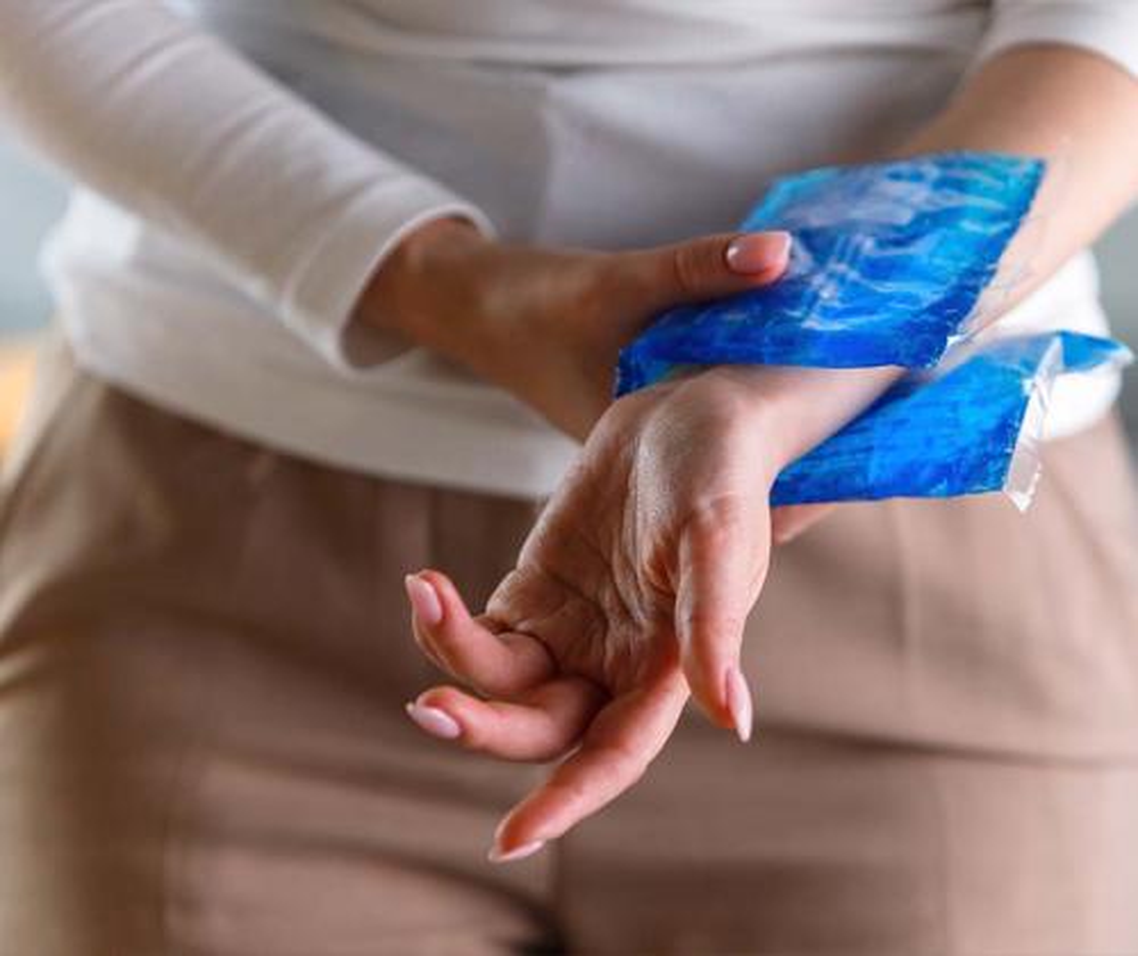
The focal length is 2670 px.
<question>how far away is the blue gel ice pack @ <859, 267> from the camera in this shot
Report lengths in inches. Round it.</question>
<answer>32</answer>
